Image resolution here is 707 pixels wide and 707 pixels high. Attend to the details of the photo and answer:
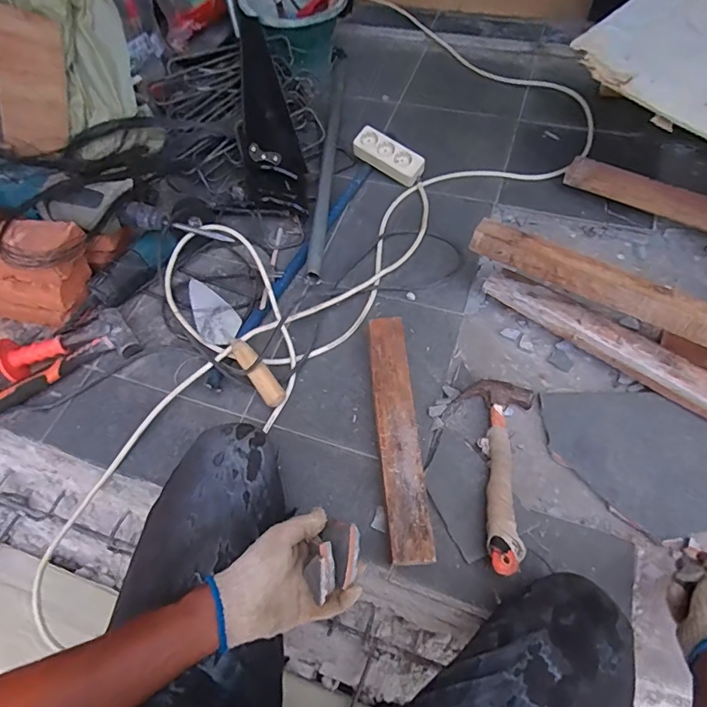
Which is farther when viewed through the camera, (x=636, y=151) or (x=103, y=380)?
(x=636, y=151)

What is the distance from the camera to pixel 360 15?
1252 millimetres

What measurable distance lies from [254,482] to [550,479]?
43.2 cm

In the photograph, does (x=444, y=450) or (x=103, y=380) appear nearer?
(x=444, y=450)

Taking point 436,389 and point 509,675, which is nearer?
point 509,675

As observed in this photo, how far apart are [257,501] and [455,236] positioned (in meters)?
0.616

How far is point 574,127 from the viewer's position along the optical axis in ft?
3.309

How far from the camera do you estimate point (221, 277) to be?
878mm

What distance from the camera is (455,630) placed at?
605 millimetres

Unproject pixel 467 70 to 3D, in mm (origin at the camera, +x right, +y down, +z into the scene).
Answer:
(285, -711, 1146)

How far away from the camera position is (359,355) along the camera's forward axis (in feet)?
2.582

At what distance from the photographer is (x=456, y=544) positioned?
62.7 centimetres

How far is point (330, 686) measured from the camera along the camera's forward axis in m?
0.665

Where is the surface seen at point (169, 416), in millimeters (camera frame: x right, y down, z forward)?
(-298, 101, 739)

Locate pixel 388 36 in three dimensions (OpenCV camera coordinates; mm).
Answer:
(93, -844, 1216)

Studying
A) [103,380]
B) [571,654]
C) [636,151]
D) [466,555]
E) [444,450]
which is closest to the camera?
[571,654]

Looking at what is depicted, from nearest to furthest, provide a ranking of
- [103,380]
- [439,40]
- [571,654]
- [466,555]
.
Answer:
1. [571,654]
2. [466,555]
3. [103,380]
4. [439,40]

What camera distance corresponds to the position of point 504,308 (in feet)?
2.698

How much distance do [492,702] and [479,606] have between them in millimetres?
156

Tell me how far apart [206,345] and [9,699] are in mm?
521

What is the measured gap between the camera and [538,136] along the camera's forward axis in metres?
1.009

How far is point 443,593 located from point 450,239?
0.613 meters

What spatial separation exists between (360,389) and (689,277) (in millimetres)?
632
